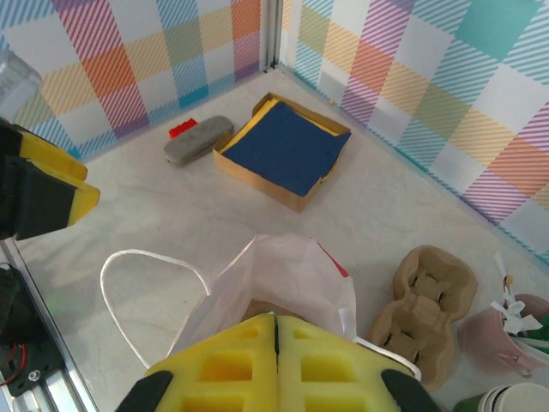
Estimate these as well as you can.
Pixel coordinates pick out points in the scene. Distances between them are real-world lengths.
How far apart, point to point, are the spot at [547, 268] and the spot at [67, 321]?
33.5 in

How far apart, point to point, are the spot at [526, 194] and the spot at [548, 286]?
6.6 in

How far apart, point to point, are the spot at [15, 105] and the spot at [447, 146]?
27.3 in

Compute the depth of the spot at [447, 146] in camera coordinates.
That's 26.5 in.

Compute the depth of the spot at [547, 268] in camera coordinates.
24.7 in or so.

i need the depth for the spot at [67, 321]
Approximately 20.8 in.

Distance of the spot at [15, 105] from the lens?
Approximately 9.4 in.

